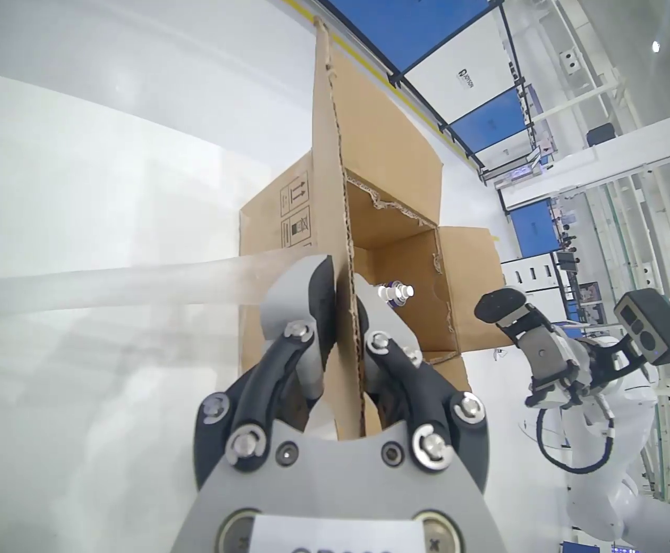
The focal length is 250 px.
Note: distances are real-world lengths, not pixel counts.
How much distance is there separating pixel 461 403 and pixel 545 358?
0.283 metres

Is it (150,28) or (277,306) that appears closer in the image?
(277,306)

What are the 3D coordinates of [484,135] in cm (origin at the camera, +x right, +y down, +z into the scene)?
(221.8, -209.7, 358.5)

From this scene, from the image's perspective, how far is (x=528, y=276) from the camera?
2401mm

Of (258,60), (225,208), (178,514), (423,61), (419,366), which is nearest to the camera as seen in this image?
(419,366)

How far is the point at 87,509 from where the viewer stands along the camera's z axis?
0.193m

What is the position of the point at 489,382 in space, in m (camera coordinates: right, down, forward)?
(1.753, 1.213, 2.759)

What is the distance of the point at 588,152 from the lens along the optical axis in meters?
4.291

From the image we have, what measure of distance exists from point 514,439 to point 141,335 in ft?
13.703

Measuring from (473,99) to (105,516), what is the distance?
156.54 inches

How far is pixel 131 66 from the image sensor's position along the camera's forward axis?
33.43 inches

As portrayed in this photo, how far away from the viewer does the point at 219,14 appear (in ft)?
3.820

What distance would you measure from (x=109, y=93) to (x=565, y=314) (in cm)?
333.5

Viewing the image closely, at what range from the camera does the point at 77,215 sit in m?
0.233

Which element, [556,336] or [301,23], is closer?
[556,336]

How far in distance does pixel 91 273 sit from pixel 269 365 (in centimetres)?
25.5

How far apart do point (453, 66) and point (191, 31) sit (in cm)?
248.1

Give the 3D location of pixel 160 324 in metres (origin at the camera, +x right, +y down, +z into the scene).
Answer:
(-0.188, 0.051, 0.266)

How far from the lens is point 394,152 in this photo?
0.308 metres

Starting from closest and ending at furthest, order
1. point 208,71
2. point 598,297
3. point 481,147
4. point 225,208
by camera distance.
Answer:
1. point 225,208
2. point 208,71
3. point 481,147
4. point 598,297

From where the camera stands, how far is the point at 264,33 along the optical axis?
1.365m

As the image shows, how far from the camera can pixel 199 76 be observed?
104.0 cm

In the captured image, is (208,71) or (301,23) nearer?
(208,71)
